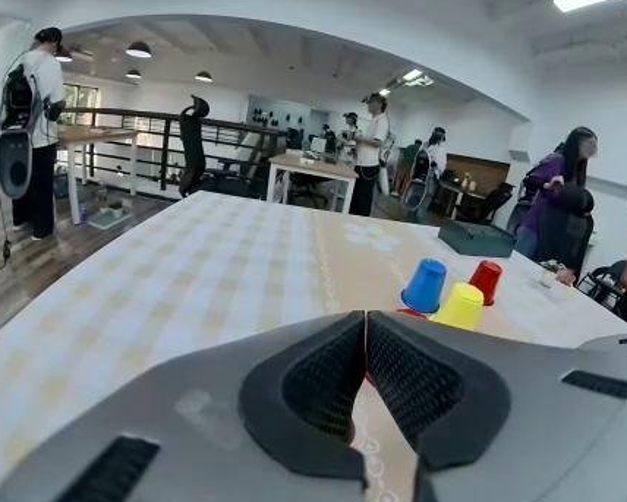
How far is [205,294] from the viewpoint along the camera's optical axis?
0.32m

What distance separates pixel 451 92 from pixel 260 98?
4272mm

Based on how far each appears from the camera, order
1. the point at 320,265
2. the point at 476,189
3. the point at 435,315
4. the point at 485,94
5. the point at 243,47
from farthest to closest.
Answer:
the point at 243,47 → the point at 476,189 → the point at 485,94 → the point at 320,265 → the point at 435,315

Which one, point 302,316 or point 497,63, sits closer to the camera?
point 302,316

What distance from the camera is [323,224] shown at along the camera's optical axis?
0.63m

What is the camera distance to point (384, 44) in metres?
1.56

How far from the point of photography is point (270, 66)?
150.14 inches

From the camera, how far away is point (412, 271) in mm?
457

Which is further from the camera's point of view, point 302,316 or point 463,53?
point 463,53

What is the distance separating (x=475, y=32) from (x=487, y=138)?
1878 millimetres

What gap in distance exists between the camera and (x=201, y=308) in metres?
0.29

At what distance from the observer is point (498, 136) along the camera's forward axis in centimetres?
241.9

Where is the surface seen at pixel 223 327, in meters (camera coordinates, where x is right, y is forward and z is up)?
(-0.112, 0.275, -0.096)

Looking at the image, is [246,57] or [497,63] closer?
[497,63]

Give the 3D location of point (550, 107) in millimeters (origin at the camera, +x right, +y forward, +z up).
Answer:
(3124, 1444, 1799)

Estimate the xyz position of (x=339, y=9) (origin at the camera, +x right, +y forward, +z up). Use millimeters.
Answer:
(119, 1388, 2396)

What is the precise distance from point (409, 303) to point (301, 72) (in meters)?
5.33

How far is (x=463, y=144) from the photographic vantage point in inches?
126.05

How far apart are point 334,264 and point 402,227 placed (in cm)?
38.8

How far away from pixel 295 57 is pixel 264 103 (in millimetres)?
1231

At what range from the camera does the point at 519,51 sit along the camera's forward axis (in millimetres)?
1305

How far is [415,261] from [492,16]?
11.141 ft

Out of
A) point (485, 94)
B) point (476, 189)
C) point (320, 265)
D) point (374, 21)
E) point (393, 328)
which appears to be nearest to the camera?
point (393, 328)
